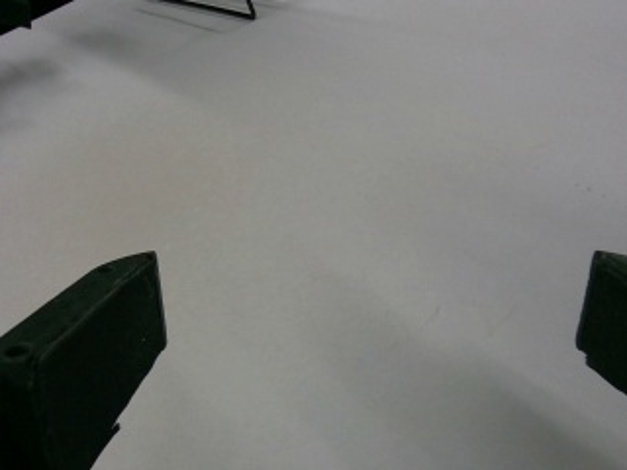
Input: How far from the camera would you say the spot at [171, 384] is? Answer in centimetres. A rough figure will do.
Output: 15 centimetres
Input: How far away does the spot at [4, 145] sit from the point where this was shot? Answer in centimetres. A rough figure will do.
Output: 32 centimetres
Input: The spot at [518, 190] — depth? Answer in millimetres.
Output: 171 millimetres
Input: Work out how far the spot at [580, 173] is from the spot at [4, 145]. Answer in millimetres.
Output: 372 millimetres
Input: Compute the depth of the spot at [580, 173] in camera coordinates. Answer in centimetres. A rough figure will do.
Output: 17 centimetres
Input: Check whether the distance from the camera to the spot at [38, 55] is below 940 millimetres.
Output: Yes
